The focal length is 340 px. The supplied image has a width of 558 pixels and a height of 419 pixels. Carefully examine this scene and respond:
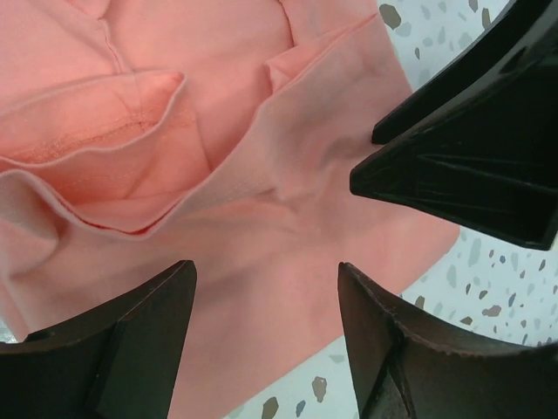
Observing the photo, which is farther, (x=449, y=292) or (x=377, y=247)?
(x=449, y=292)

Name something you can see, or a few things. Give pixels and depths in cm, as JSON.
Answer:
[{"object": "cloth", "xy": [261, 175], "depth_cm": 17.3}]

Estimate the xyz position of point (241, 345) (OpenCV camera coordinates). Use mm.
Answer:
(-25, 77, 196)

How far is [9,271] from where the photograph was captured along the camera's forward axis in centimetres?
13.9

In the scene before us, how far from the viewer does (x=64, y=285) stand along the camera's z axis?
0.153 metres

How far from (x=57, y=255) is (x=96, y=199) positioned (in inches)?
1.16

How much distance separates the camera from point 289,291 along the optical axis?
0.213 metres

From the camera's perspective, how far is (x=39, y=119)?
14.3 cm

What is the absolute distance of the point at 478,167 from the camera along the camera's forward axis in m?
0.126

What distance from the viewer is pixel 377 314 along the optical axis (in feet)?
0.289

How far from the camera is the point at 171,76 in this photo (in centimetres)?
16.9

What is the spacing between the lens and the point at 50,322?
15.0 centimetres

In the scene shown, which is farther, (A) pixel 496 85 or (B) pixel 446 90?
(B) pixel 446 90

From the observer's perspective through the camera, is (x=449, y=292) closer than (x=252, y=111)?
No

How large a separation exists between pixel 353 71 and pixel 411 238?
0.122 metres

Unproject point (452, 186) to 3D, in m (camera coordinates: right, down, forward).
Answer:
(0.067, -0.010, 0.135)

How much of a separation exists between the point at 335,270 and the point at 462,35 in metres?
0.223

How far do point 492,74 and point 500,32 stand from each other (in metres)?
0.058
